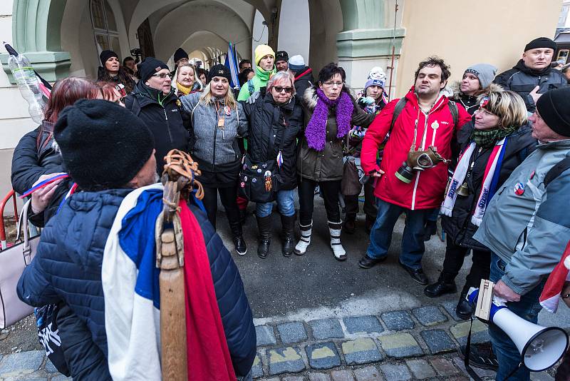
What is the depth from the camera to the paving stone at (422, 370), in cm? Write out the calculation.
Edge pixels: (406, 360), (435, 375)
Real size across the line of sight: about 22.0 cm
Size in pixels = sqrt((435 - 406)^2 + (375 - 360)^2) = 33 px
Focal length: about 330 px
Depth = focal length * real size / size in pixels = 330 * 22.0 / 33 = 220.0 cm
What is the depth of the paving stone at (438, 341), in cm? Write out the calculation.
Edge pixels: (420, 333), (456, 347)
Real size across the line of sight: about 28.1 cm
Size in pixels = sqrt((456 - 420)^2 + (347 - 333)^2) = 39 px
Depth = focal length * real size / size in pixels = 330 * 28.1 / 39 = 237.8 cm
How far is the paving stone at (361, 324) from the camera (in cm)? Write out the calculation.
Edge pixels: (345, 326), (381, 323)
Real size across the line of sight: about 27.9 cm
Size in pixels = sqrt((381 - 345)^2 + (326 - 323)^2) = 36 px
Depth = focal length * real size / size in pixels = 330 * 27.9 / 36 = 255.8 cm
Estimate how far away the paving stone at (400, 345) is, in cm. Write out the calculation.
Edge pixels: (377, 338), (423, 353)
Real size across the line of sight: about 34.2 cm
Size in pixels = sqrt((423 - 377)^2 + (353 - 338)^2) = 48 px
Depth = focal length * real size / size in pixels = 330 * 34.2 / 48 = 235.1 cm
